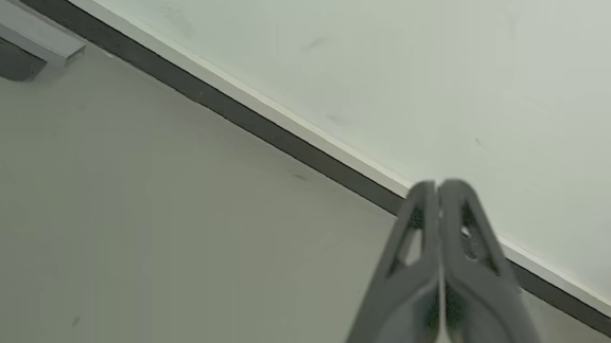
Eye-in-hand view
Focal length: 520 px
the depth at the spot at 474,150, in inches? About 29.3 inches
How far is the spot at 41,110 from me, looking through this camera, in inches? About 27.9 inches
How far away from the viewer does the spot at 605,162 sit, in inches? About 27.1 inches
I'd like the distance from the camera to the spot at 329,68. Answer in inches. About 29.0 inches
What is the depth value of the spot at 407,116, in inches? About 29.4 inches
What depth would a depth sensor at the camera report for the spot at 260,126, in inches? About 32.5 inches
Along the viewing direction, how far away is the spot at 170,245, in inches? About 26.0 inches
